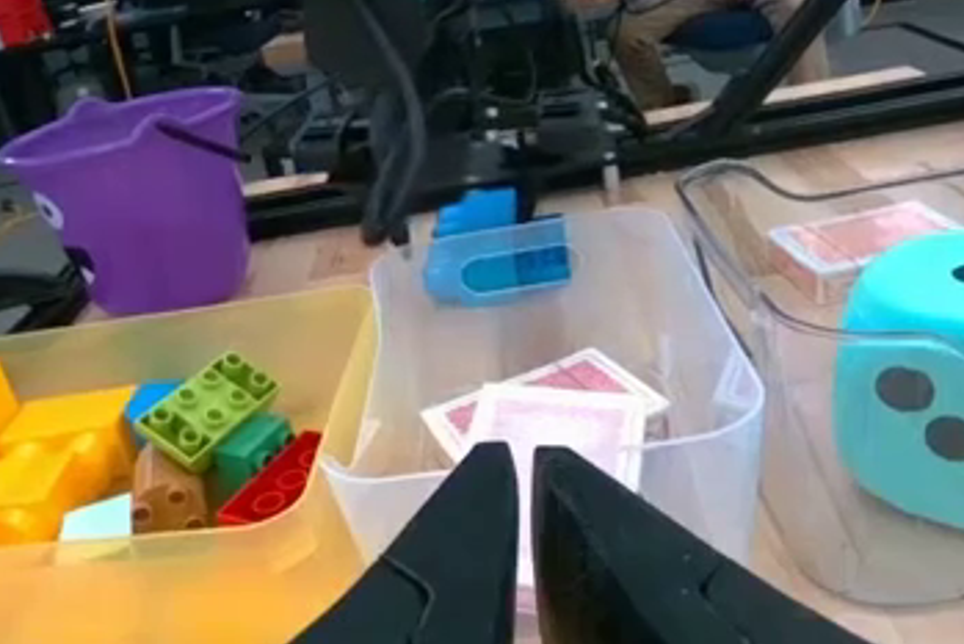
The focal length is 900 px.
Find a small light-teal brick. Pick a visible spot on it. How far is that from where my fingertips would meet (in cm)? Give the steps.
Where the fingertips would meet: pixel (527, 488), depth ≈ 11.0 cm
Small light-teal brick: pixel (258, 438), depth ≈ 40.3 cm
Forward = object depth - fingertip depth = 40.3 - 11.0 = 29.3 cm
Right of the fingertips ≈ -9.4 cm
Down from the fingertips ≈ 2.9 cm
Distance = sqrt(forward^2 + right^2 + down^2) = sqrt(29.3^2 + (-9.4)^2 + 2.9^2) = 30.9 cm
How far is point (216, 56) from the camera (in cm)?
441.6
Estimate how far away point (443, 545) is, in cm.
7.7
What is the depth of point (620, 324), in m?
0.475
